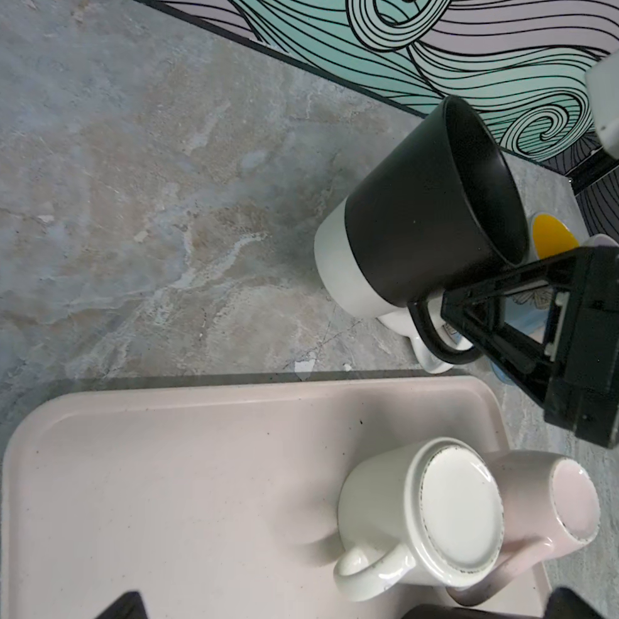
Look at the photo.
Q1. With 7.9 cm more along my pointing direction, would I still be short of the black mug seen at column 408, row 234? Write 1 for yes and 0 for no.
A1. 1

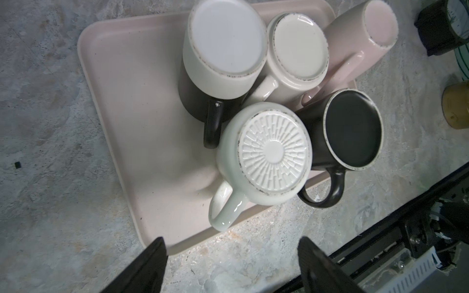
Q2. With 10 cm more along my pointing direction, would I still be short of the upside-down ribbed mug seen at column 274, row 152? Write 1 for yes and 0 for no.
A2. 0

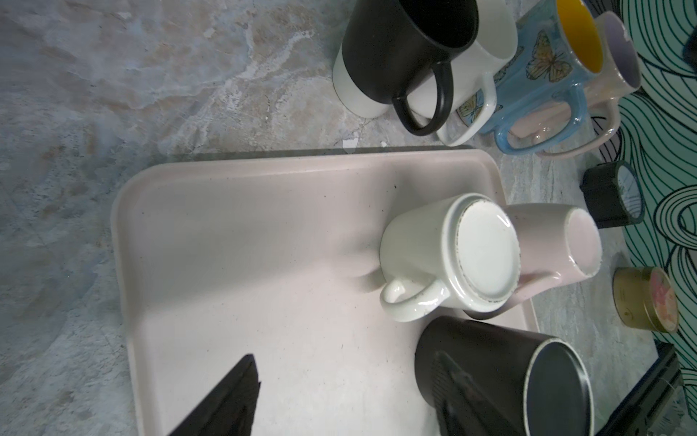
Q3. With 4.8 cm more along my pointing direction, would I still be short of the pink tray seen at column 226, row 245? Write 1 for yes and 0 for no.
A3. 1

